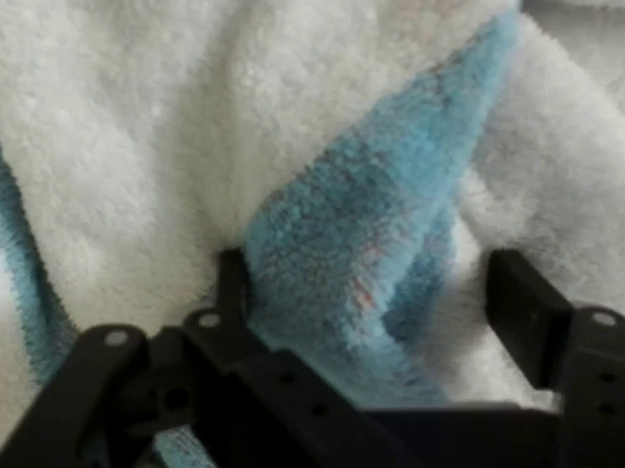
Operator: What distance is the towel located at (349, 257) from the camera at? Measure in inches.
Robot: approximately 5.3 in
Operator: What distance is the surface at (395, 114) from the camera at? Measure in inches.
Robot: approximately 4.9 in
Operator: What distance is the surface at (407, 196) from the camera at? Measure in inches.
Robot: approximately 5.0 in
Operator: What distance is the surface at (609, 77) from the camera at? Measure in inches.
Robot: approximately 6.5 in
Operator: What distance is the surface at (554, 448) from the camera at? Measure in inches.
Robot: approximately 3.4 in
Operator: What distance is the surface at (42, 327) from the camera at? Measure in inches.
Robot: approximately 6.9 in
